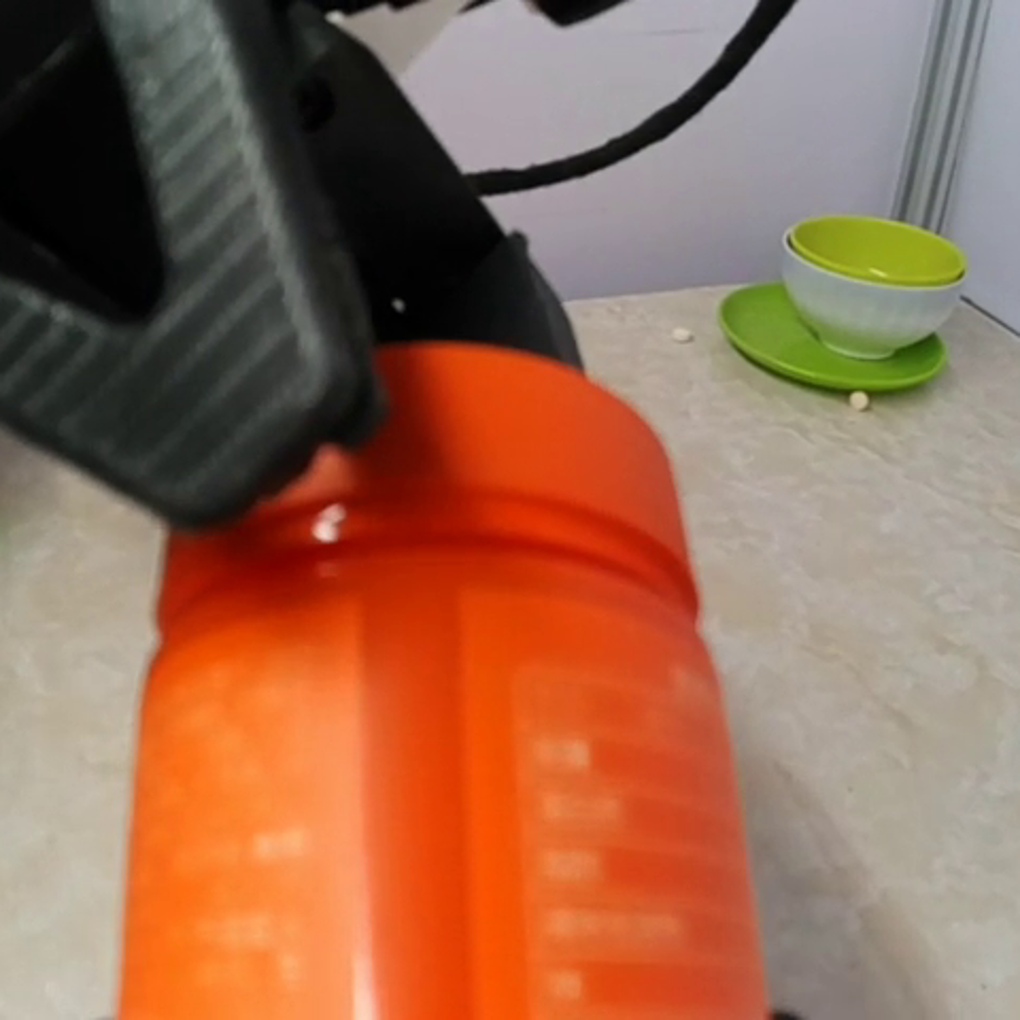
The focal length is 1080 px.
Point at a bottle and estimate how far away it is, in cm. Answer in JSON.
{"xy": [436, 791], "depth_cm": 6.6}
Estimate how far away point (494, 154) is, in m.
0.72
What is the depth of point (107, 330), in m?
0.07
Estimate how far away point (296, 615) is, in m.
0.07
